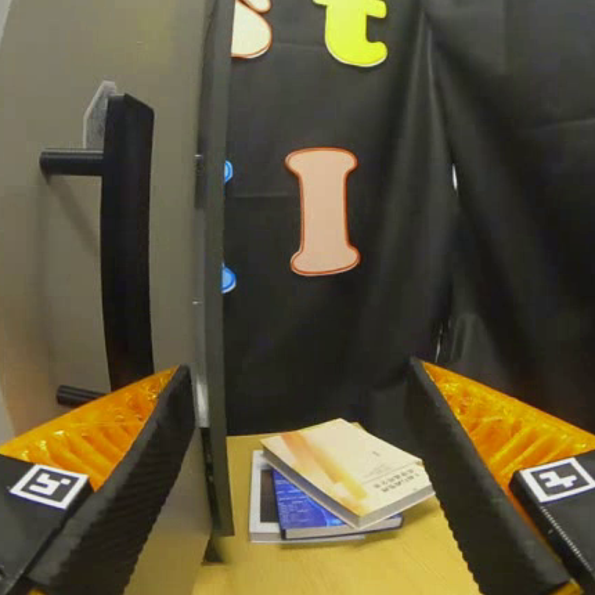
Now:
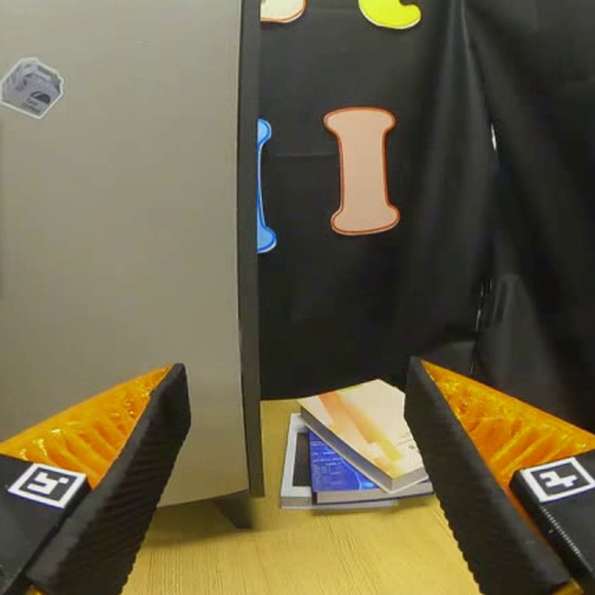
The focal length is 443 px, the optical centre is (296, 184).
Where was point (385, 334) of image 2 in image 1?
[343, 374]
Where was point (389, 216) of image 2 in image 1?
[349, 257]
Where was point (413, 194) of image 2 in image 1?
[373, 235]
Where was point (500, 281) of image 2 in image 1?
[459, 320]
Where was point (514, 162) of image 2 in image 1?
[476, 205]
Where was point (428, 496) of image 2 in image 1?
[397, 527]
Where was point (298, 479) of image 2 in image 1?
[265, 515]
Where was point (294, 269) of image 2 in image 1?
[253, 310]
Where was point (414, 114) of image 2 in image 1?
[376, 155]
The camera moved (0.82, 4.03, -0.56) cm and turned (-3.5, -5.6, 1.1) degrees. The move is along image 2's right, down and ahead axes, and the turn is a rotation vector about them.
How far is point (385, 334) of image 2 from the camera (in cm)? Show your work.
In image 1: (343, 374)
Lens distortion: too large to triangulate
Depth by eye ≈ 99.8 cm
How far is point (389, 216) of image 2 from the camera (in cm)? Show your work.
In image 1: (349, 257)
Lens distortion: too large to triangulate
Depth by eye ≈ 100.1 cm
